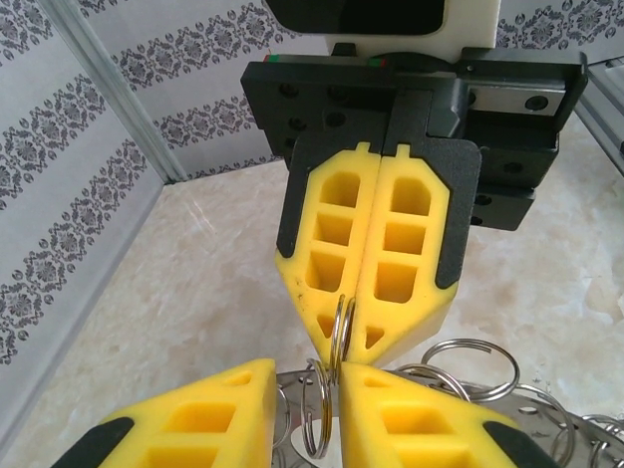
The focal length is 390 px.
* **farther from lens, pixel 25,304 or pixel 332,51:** Pixel 25,304
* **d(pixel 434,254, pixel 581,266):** 35.8 centimeters
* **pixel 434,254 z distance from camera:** 10.2 centimeters
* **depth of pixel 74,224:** 61.6 centimeters
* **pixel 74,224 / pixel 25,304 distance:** 14.5 centimeters
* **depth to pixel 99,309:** 57.1 centimeters
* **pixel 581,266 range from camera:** 37.7 centimeters
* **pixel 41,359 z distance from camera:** 52.8 centimeters
